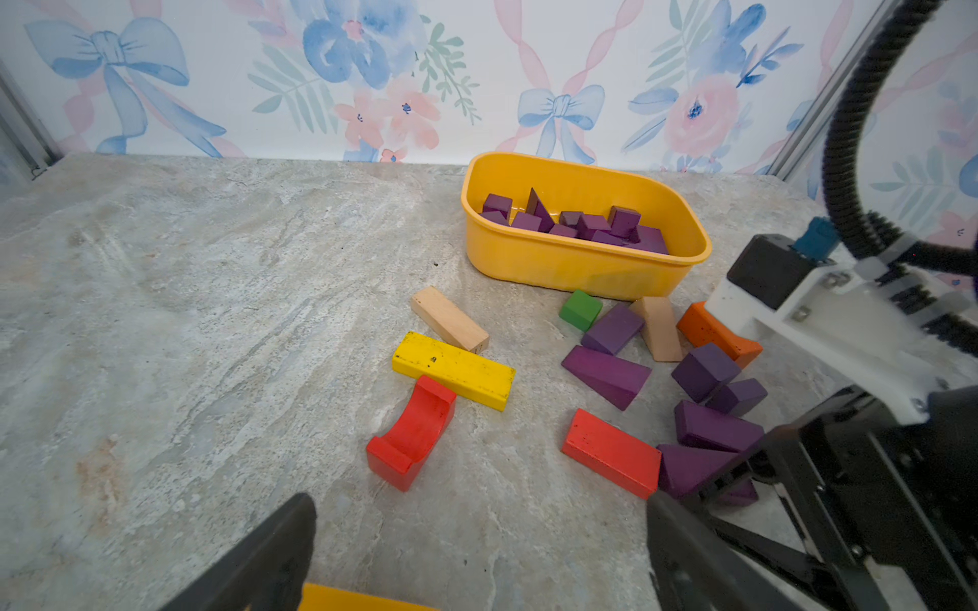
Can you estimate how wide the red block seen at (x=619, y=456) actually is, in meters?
around 0.031 meters
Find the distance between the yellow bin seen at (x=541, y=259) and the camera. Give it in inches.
around 12.5 inches
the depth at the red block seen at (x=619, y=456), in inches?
around 8.9 inches
